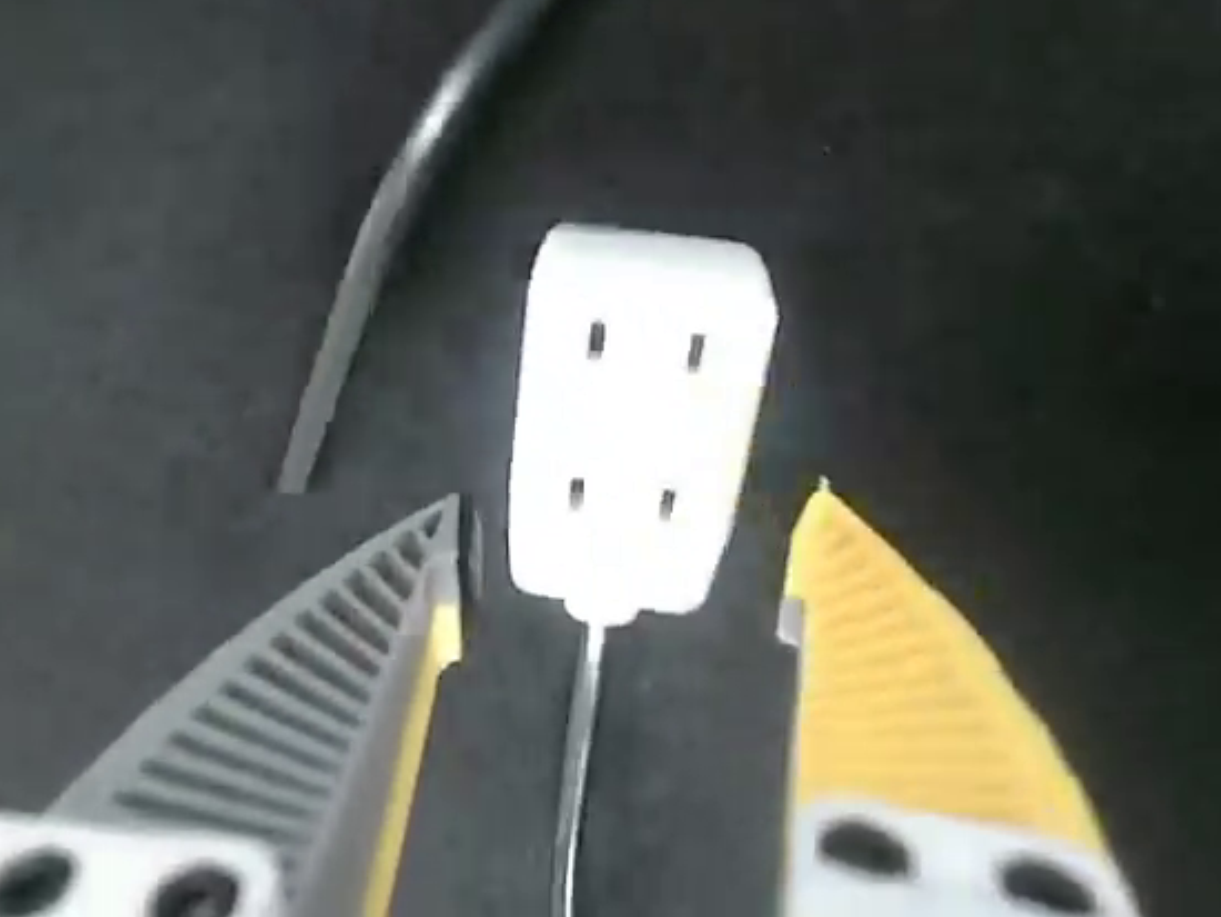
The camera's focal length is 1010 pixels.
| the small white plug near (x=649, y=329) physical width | 2.8 centimeters |
